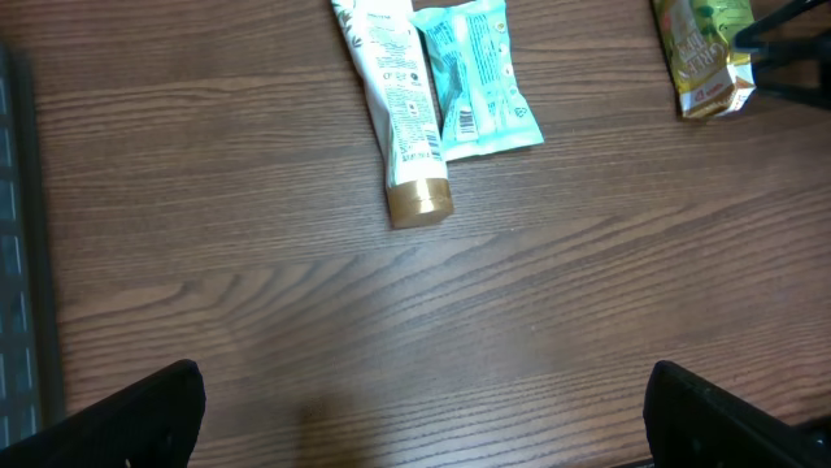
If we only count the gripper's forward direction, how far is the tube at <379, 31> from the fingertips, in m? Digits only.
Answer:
0.295
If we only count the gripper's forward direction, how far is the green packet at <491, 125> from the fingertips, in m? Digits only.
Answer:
0.275
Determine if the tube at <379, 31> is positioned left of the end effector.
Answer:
Yes
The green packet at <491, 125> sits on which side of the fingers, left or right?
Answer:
right
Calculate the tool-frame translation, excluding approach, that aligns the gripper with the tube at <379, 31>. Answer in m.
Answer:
left 0.030, up 0.070
